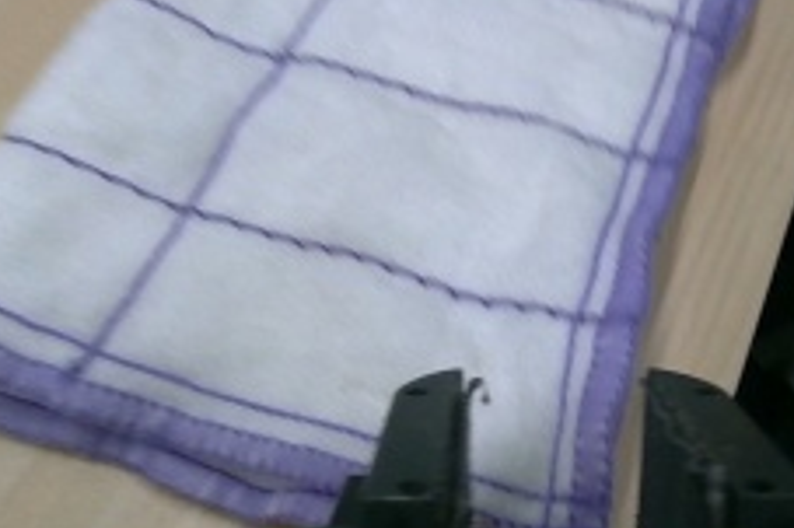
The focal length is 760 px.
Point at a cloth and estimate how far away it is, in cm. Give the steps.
Location: (320, 190)
Opposite edges: (7, 124), (645, 296)
Size in the image = √((645 - 7)² + (296 - 124)²) = 661 px
True size ≈ 14.2 cm
Depth = focal length × true size / size in the image = 760 × 14.2 / 661 = 16.3 cm
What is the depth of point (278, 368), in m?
0.14
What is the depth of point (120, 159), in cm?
16.1
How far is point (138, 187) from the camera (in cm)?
15.8
